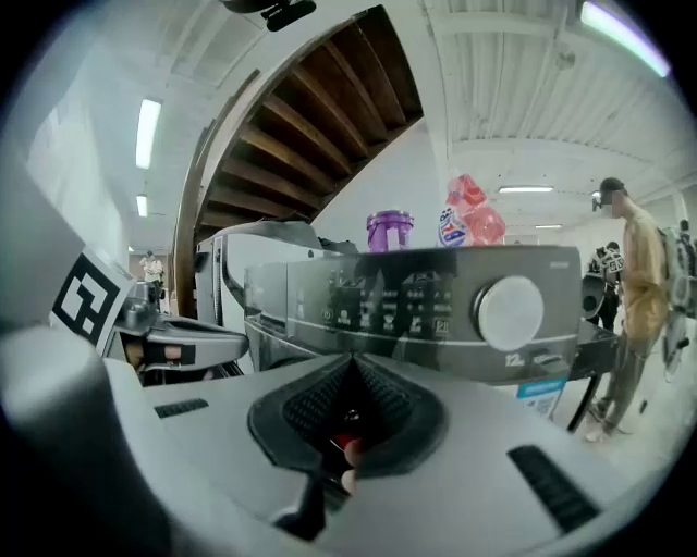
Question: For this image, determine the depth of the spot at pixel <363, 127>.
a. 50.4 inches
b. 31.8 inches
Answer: a.

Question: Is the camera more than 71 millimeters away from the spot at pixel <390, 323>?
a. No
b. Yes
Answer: b.

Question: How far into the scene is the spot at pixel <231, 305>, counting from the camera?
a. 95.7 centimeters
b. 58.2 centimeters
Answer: b.

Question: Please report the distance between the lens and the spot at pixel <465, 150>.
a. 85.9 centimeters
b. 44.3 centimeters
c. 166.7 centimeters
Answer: c.

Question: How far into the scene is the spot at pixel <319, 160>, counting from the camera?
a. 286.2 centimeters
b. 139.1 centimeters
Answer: b.

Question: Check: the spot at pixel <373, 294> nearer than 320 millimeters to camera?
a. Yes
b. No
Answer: a.

